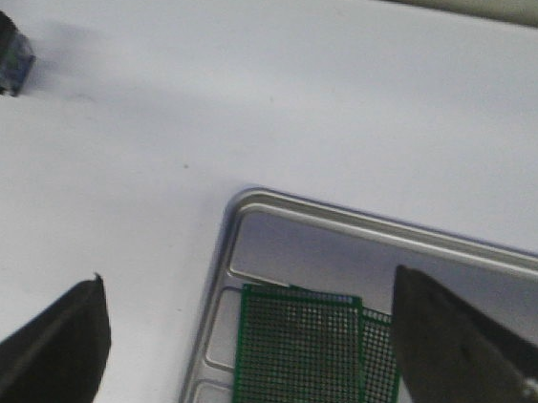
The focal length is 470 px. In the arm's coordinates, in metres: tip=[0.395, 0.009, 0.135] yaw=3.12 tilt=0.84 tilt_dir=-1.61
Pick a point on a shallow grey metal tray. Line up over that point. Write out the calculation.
Shallow grey metal tray: pixel (283, 240)
Where the gripper would land: (247, 367)
Gap right in the picture ≈ 0.021 m
Gap up in the picture ≈ 0.063 m
Picture right, in the arm's axes = (cos(yaw), sin(yaw)) = (cos(3.12), sin(3.12)) = (-1.000, 0.022)
Picture up, in the arm's axes = (-sin(yaw), cos(yaw)) = (-0.022, -1.000)
Move = gap right · picture right + gap up · picture up = 0.021 · (-1.000, 0.022) + 0.063 · (-0.022, -1.000) = (-0.022, -0.063) m
Target = tip + move = (0.395, 0.009) + (-0.022, -0.063) = (0.373, -0.054) m
Distance to move = √((-0.022)² + (-0.063)²) = 0.067 m
Lined up before moving (within 0.02 m)? 0.067 ≥ 0.02, so no
